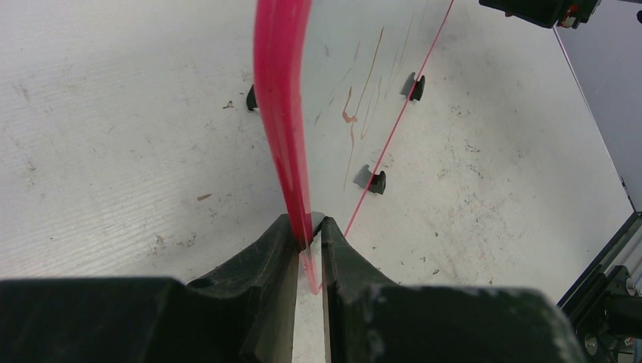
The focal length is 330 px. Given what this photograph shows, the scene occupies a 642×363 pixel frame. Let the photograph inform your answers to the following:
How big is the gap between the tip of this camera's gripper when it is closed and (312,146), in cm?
20.8

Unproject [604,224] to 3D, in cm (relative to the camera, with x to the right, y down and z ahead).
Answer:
(50.6, 7.0, 57.4)

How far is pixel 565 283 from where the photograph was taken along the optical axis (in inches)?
19.50

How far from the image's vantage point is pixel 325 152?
35.5 cm

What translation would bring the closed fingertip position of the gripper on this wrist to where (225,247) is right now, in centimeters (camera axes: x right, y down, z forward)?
(-7.9, 3.8, 14.2)

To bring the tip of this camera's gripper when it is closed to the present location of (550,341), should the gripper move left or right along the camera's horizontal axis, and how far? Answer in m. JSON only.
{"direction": "right", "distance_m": 0.027}

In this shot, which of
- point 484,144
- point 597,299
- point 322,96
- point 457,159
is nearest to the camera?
point 322,96

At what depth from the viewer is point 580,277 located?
1.692 feet

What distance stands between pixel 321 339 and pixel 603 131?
0.746 metres

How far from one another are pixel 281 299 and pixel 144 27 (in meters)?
0.306

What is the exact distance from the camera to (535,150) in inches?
20.53

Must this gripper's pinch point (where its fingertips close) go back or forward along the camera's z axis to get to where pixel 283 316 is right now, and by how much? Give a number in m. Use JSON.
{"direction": "back", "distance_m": 0.048}

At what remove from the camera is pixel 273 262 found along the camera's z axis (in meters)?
0.091

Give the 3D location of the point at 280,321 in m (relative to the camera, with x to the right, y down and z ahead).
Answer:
(-0.011, 0.039, 0.093)

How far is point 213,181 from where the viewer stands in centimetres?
29.8

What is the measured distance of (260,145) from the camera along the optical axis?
1.062 feet

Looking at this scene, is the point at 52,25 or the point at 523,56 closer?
the point at 52,25

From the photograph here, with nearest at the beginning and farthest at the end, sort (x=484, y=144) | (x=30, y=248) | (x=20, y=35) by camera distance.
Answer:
1. (x=30, y=248)
2. (x=20, y=35)
3. (x=484, y=144)

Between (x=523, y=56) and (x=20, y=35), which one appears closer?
(x=20, y=35)

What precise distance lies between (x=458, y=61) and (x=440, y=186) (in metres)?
0.199

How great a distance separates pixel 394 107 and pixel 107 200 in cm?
32.2

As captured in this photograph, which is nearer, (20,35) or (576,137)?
(20,35)

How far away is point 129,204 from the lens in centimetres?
26.5

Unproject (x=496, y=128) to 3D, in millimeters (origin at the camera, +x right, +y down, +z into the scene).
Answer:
(266, -86, 488)

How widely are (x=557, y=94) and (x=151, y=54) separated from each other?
64.9 centimetres

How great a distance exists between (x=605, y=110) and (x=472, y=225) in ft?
1.630

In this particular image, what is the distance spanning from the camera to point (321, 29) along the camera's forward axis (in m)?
0.381
